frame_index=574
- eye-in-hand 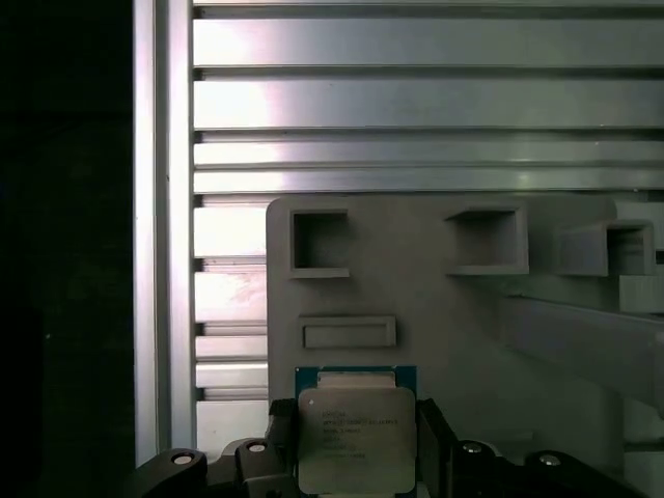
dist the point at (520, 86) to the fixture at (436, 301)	0.148 metres
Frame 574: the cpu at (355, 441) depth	0.146 metres
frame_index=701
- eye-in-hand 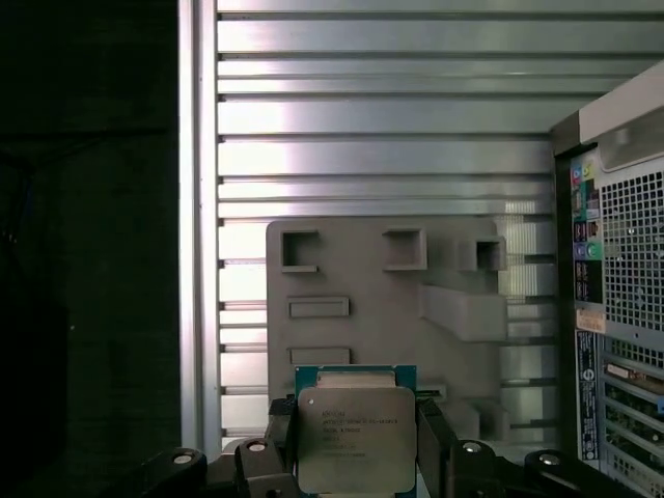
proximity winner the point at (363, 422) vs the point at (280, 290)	the point at (363, 422)
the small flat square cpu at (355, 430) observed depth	0.148 metres
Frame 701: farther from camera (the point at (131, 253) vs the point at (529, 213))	the point at (131, 253)
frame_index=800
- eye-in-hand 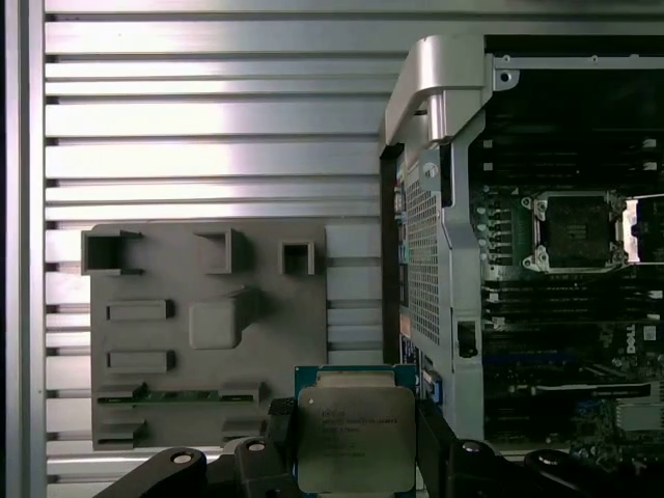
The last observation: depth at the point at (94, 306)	0.381 metres
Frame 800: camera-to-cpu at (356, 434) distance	0.147 metres
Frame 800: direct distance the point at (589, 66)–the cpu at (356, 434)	0.232 metres
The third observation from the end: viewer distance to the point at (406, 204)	0.252 metres
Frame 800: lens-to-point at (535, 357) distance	0.363 metres
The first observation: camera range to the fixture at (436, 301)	0.251 metres
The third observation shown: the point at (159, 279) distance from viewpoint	0.383 metres
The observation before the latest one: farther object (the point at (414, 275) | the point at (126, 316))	the point at (126, 316)
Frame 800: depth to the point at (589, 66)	0.228 metres
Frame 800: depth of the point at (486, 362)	0.362 metres
